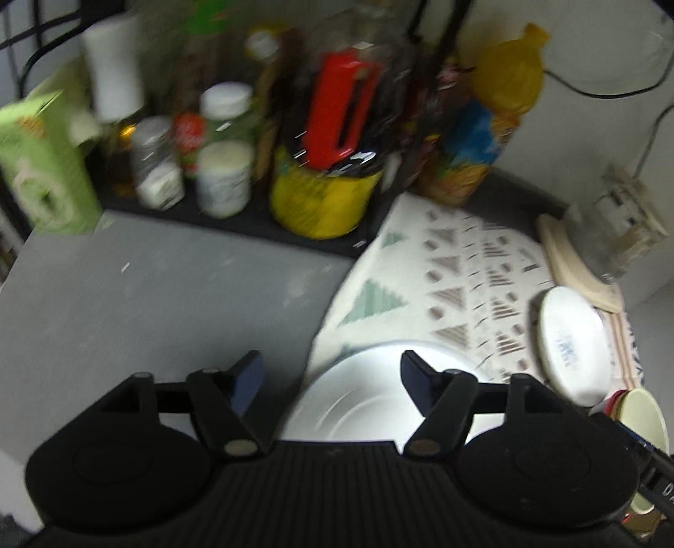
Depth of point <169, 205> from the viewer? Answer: approximately 11.9 inches
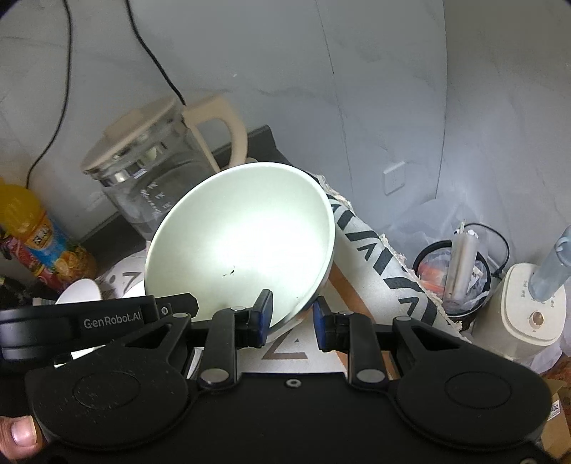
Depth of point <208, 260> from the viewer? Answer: approximately 8.5 inches
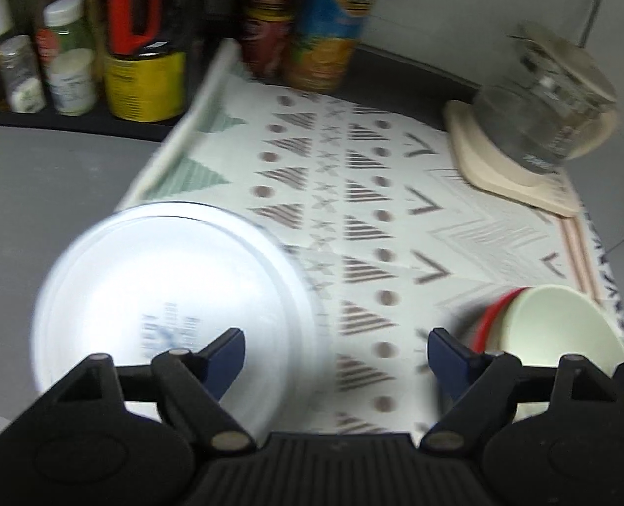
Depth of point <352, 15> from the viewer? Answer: approximately 13.5 inches
